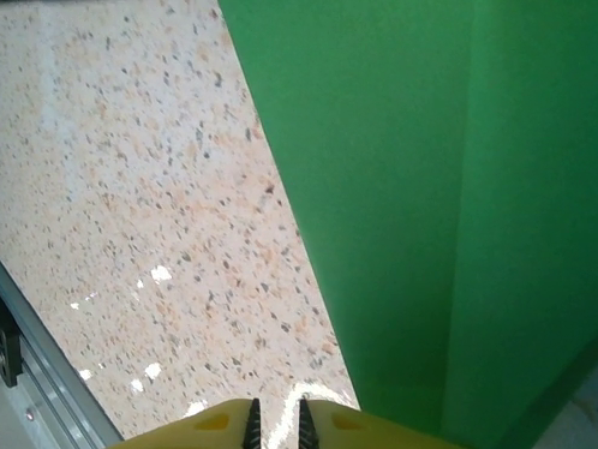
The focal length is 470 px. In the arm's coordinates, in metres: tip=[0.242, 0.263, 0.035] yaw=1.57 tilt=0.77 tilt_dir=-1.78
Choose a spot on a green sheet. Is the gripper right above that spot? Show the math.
Green sheet: at (456, 107)
Where the gripper would land: (359, 366)
Gap right in the image ≈ 0.018 m
Gap up in the image ≈ 0.059 m
Image right, in the arm's axes = (cos(yaw), sin(yaw)) = (cos(1.57), sin(1.57)) = (0.001, 1.000)
Image up, in the arm's axes = (-sin(yaw), cos(yaw)) = (-1.000, 0.001)
Move = gap right × image right + gap up × image up = 0.018 × (0.001, 1.000) + 0.059 × (-1.000, 0.001) = (-0.059, 0.018) m
Target = tip + move = (0.242, 0.263) + (-0.059, 0.018) = (0.183, 0.281) m
Distance to move = √((-0.059)² + 0.018²) = 0.062 m
Lined up (within 0.02 m)? 0.062 ≥ 0.02, so no
